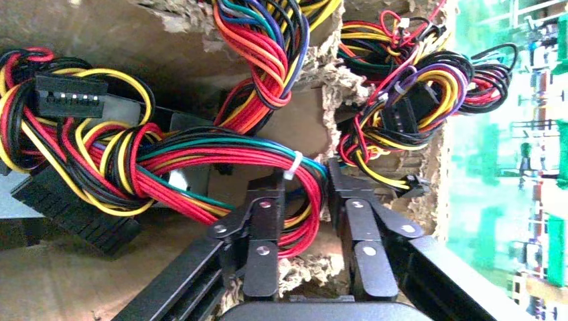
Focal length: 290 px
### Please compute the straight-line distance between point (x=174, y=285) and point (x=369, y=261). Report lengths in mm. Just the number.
51

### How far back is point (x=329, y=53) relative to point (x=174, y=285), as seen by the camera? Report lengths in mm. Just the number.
65

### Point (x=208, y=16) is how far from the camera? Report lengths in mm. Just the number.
103

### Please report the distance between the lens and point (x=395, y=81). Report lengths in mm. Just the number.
159

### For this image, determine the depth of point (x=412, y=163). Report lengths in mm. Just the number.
196

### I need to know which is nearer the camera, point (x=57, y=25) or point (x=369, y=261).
point (x=369, y=261)

